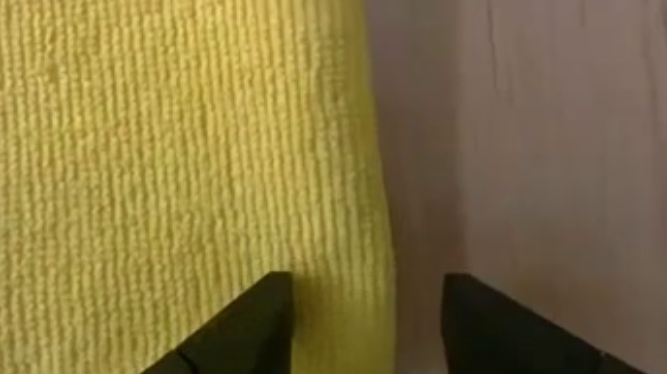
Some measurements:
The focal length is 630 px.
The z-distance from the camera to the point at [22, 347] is 4 inches.
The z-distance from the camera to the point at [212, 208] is 4 inches.
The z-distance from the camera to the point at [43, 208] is 4 inches.
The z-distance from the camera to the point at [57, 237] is 4 inches.
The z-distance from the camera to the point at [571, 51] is 5 inches.
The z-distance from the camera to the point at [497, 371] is 3 inches.
